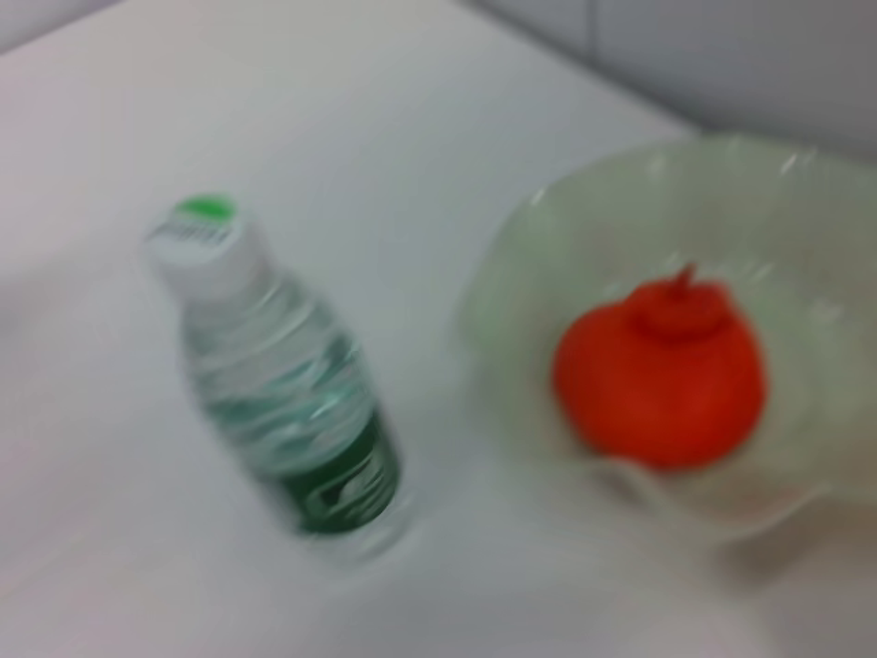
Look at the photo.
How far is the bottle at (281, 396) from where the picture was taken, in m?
~0.276 metres
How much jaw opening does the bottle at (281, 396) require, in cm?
~5.7 centimetres
